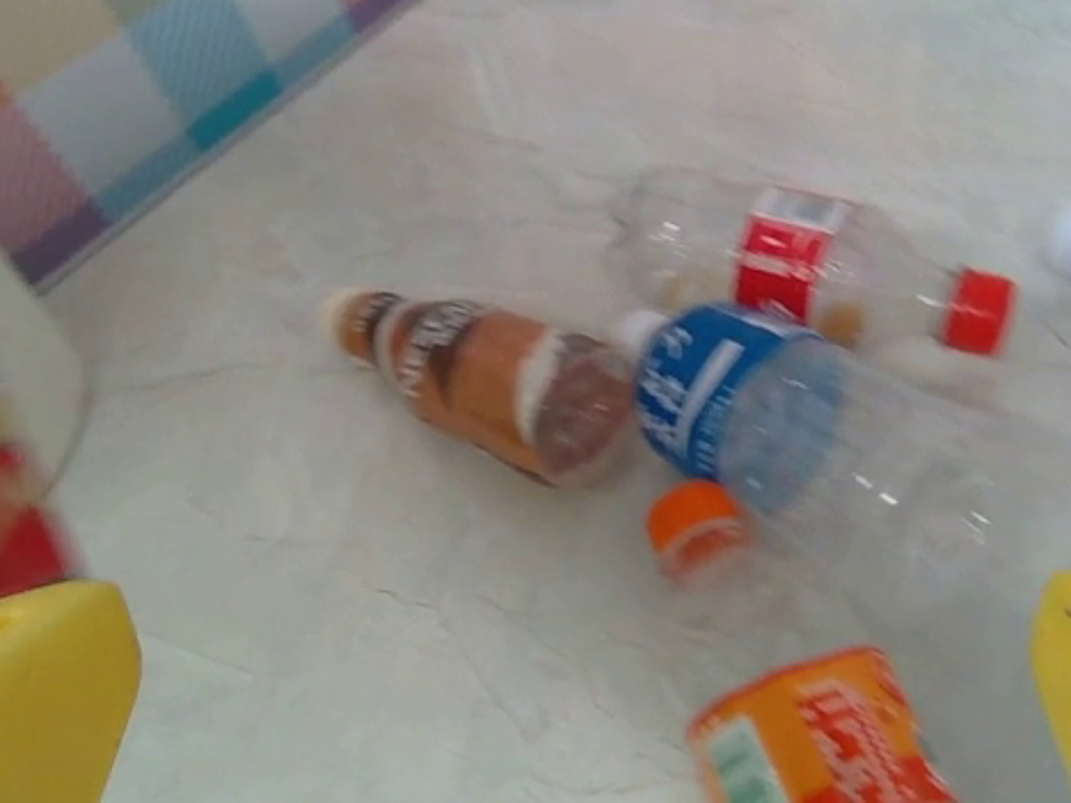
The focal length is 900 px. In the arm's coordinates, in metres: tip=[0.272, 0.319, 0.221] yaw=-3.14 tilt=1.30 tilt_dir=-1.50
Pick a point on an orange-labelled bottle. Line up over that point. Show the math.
Orange-labelled bottle: pixel (818, 769)
Going straight down, the gripper lands: below the image
Error right in the image ≈ 0.023 m
Error up in the image ≈ 0.035 m
Image right, in the arm's axes = (cos(yaw), sin(yaw)) = (cos(-3.14), sin(-3.14)) = (-1.000, -0.002)
Image up, in the arm's axes = (-sin(yaw), cos(yaw)) = (0.002, -1.000)
Move = error right × image right + error up × image up = 0.023 × (-1.000, -0.002) + 0.035 × (0.002, -1.000) = (-0.023, -0.035) m
New position = tip + move = (0.272, 0.319) + (-0.023, -0.035) = (0.249, 0.284) m
Distance to move = √((-0.023)² + (-0.035)²) = 0.042 m
Lined up before moving (within 0.02 m)? 0.042 ≥ 0.02, so no
